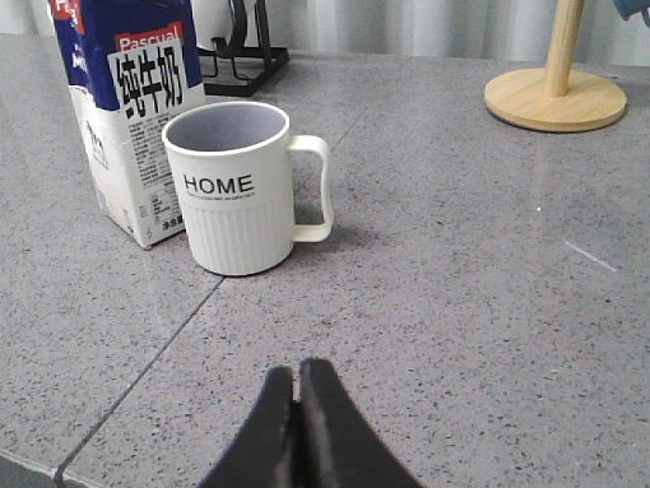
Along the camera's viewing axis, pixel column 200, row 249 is 424 mm out.
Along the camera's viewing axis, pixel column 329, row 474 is 78 mm out.
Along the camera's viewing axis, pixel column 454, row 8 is 749 mm out.
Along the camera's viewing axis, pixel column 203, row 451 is 312 mm out.
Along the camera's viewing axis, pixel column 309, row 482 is 93 mm out.
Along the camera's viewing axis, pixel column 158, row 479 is 300 mm out.
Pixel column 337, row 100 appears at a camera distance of 672 mm.
